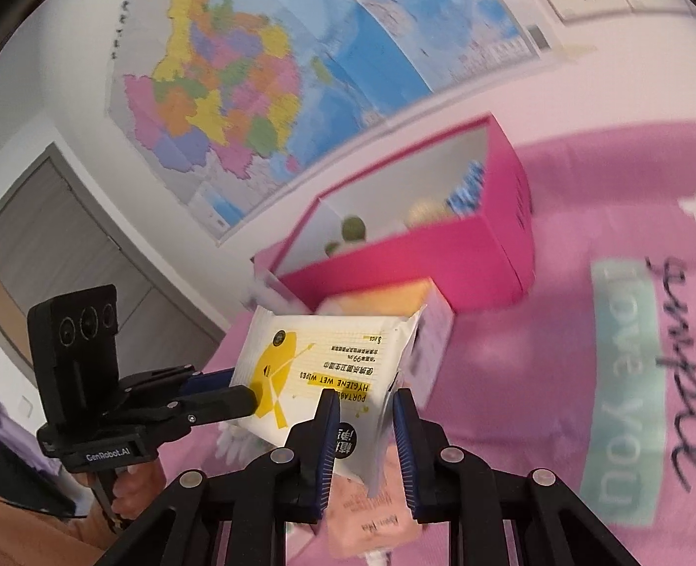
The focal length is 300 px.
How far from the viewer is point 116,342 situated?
3.809 ft

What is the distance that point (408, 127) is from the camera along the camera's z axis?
1.136 ft

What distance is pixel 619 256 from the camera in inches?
6.59

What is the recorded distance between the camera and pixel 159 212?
0.96 meters

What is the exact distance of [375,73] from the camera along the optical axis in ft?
1.00

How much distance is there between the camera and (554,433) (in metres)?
0.12

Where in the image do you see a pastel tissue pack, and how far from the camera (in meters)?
(384, 300), 0.237 meters

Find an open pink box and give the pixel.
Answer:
(414, 264)

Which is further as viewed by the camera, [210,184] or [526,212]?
[210,184]

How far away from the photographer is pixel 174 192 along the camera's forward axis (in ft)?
2.59

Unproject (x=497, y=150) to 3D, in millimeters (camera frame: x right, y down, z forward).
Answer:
(123, -117, 219)

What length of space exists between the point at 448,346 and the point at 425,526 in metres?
0.14

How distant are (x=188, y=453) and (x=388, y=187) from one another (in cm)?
50.0

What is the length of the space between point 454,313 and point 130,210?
4.853 ft

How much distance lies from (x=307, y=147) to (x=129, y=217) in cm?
128.2

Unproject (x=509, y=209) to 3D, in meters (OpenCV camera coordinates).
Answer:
(0.120, -0.059, 0.202)

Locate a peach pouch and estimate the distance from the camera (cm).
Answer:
(370, 515), 15.1 cm

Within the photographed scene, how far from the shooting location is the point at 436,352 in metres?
0.22

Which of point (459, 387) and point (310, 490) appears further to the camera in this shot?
point (459, 387)

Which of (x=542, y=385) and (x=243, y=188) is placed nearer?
(x=542, y=385)
